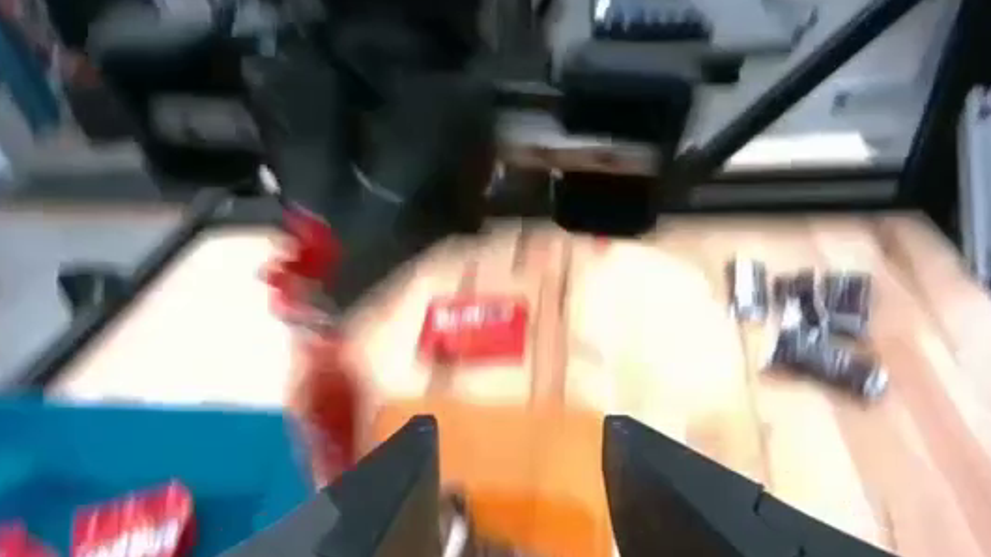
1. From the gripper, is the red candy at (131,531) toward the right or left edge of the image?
Left
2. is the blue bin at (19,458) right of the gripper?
No
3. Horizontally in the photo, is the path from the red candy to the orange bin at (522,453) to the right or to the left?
Right
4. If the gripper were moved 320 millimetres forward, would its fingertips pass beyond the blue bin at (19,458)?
Yes
